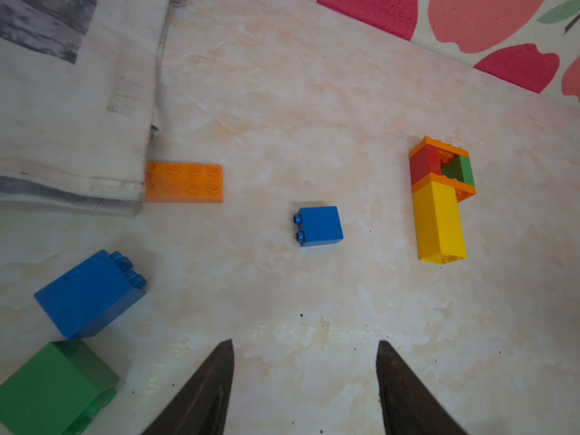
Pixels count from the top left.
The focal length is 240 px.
If a plate must go to the left of both the yellow brick at (436,212) and the larger blue brick at (100,287) in the image, which one must it go beside, the larger blue brick at (100,287) or the yellow brick at (436,212)?
the larger blue brick
If the goal is to get the yellow brick at (436,212) farther from the photo's vertical midline, should I tap its left or right side?
left
When a scanner sweeps this picture from top to bottom, does it reach the yellow brick at (436,212) later than the larger blue brick at (100,287)?
no
Relative to the orange plate at (175,182), is steering to the right a move away from or toward it?
away from
Were the photo printed and hung upside down on a wall, which of the yellow brick at (436,212) or the larger blue brick at (100,287) would be seen nearer the ceiling?
the larger blue brick
To push the larger blue brick at (100,287) off the farther of the photo's left and right edges, which side of it do I poke, left or right?
left
